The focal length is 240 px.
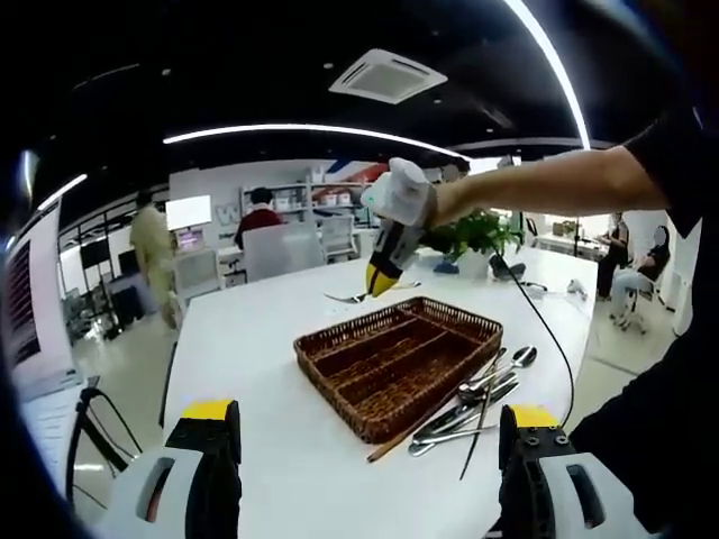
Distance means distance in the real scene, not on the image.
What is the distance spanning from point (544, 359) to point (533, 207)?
321mm

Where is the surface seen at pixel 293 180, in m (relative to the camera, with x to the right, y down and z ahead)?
(-1.734, -2.402, 4.527)

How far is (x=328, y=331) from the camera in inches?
18.78

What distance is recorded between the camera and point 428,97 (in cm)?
232.8

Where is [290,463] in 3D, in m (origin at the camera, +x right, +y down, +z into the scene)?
(-0.106, 0.218, 0.229)

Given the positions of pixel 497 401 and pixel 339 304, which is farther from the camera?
pixel 339 304

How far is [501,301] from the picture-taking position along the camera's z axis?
0.675 meters

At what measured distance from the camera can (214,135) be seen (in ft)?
8.939

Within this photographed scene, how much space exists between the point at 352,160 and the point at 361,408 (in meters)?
5.531

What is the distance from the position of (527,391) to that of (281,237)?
4.195 ft

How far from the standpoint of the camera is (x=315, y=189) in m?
4.648

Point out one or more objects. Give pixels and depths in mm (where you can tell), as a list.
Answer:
- table (258,337): 548 mm
- tray (371,382): 347 mm
- potted plant (472,238): 824 mm
- fork (352,299)

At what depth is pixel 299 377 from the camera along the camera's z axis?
40.2 centimetres

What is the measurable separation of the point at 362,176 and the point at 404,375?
5380 millimetres

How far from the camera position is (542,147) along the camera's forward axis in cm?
299.2

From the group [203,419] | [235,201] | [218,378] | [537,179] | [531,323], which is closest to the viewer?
[203,419]

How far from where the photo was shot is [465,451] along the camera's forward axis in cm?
23.4

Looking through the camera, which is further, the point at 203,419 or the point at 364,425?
the point at 364,425
